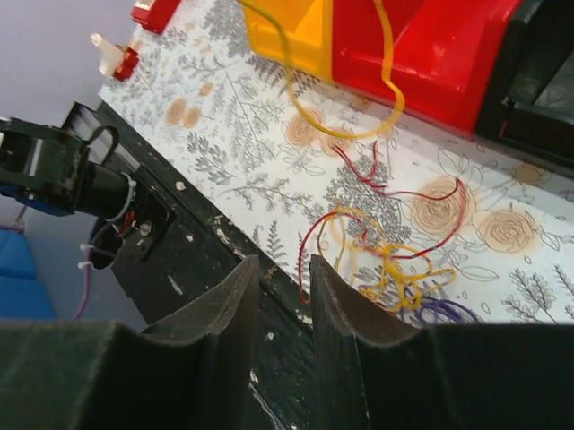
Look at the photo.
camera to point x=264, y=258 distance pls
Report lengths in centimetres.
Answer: 32.8
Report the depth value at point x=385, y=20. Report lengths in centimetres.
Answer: 27.3
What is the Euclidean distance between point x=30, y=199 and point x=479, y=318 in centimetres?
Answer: 40.1
